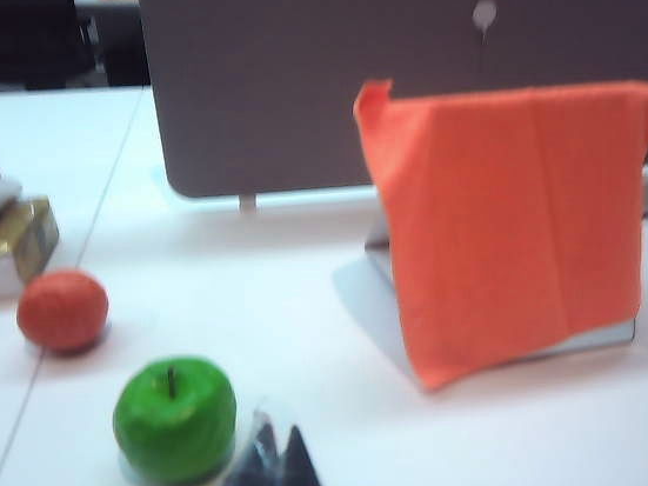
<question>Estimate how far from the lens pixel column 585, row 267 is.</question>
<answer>roughly 46.3 cm</answer>
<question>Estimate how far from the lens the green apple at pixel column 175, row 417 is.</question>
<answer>roughly 34.0 cm</answer>
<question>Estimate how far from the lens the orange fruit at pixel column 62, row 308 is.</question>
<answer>roughly 45.1 cm</answer>
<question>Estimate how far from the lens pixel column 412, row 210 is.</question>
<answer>roughly 41.5 cm</answer>
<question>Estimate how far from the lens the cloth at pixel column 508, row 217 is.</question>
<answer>roughly 43.8 cm</answer>
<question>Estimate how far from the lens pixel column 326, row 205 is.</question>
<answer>roughly 75.8 cm</answer>
